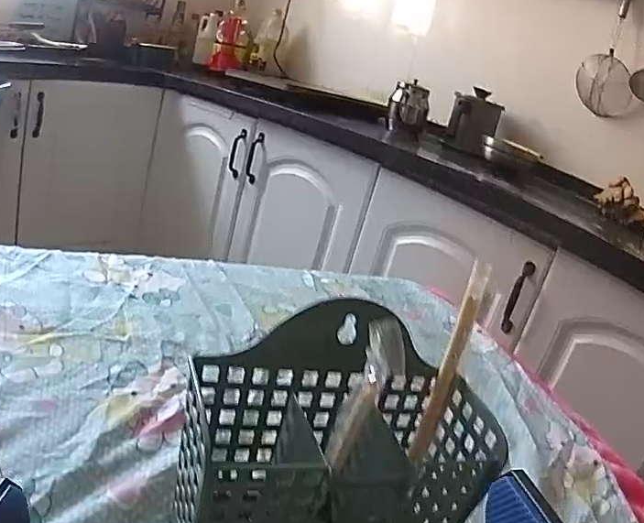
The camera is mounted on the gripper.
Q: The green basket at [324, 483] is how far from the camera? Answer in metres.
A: 0.26
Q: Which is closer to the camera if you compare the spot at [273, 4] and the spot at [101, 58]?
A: spot at [101, 58]
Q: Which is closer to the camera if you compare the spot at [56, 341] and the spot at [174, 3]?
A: spot at [56, 341]
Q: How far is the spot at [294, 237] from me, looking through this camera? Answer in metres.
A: 1.28
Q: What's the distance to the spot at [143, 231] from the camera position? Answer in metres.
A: 1.74
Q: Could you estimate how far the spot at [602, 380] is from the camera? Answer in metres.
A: 0.81
